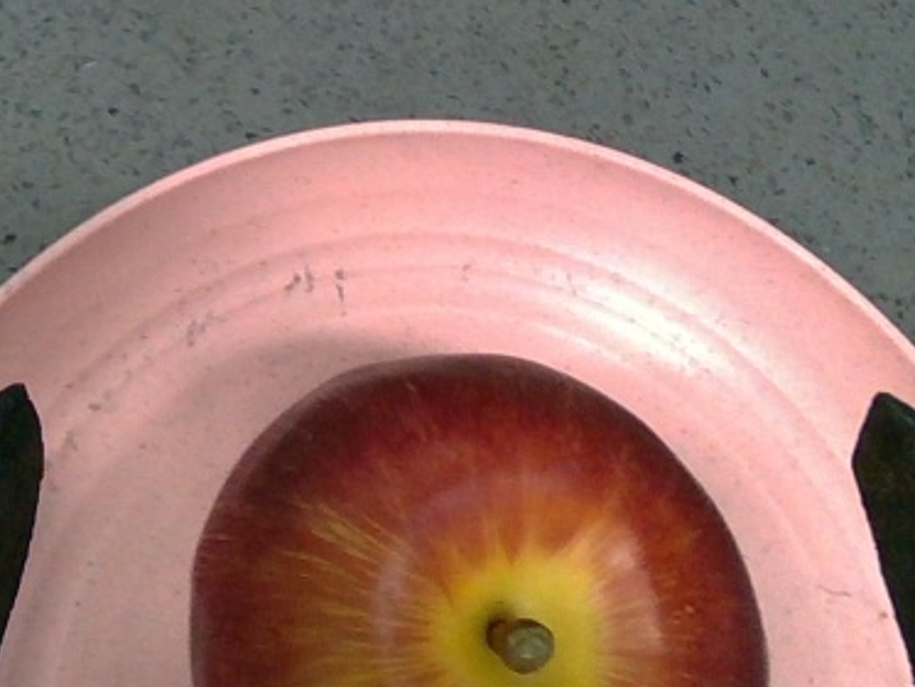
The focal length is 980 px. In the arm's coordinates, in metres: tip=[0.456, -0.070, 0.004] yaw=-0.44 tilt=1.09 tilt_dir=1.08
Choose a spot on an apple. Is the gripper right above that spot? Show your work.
Apple: at (474, 597)
Where the gripper would land: (413, 489)
Error right in the image ≈ 0.008 m
Error up in the image ≈ -0.012 m
Image right, in the arm's axes = (cos(yaw), sin(yaw)) = (cos(-0.44), sin(-0.44)) = (0.905, -0.426)
Image up, in the arm's axes = (-sin(yaw), cos(yaw)) = (0.426, 0.905)
Move = error right × image right + error up × image up = 0.008 × (0.905, -0.426) + (-0.012) × (0.426, 0.905) = (0.002, -0.014) m
New position = tip + move = (0.456, -0.070) + (0.002, -0.014) = (0.458, -0.084) m
Length of the move = √(0.002² + (-0.014)²) = 0.014 m
Lined up (within 0.02 m)? 0.014 < 0.02, so yes
